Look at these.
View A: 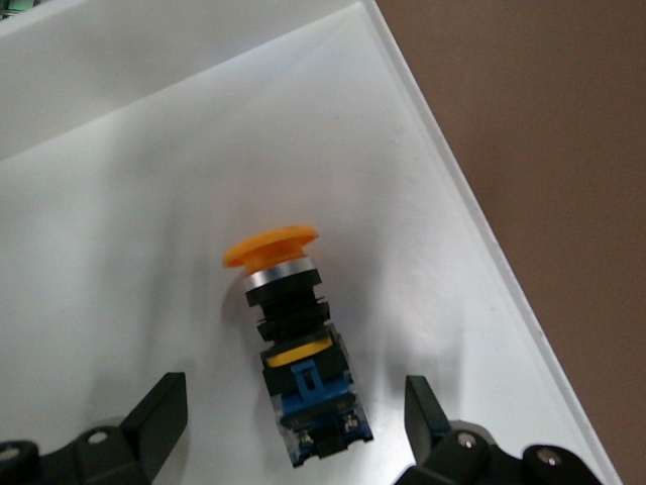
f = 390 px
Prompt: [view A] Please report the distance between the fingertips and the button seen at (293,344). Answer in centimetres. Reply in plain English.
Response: approx 4.5 cm

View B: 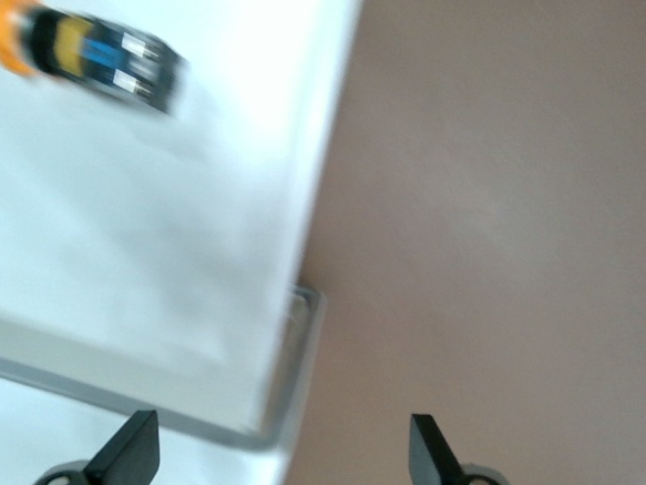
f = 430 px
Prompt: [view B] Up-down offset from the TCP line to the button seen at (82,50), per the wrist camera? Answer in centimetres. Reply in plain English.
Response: The button seen at (82,50) is 15.1 cm up.

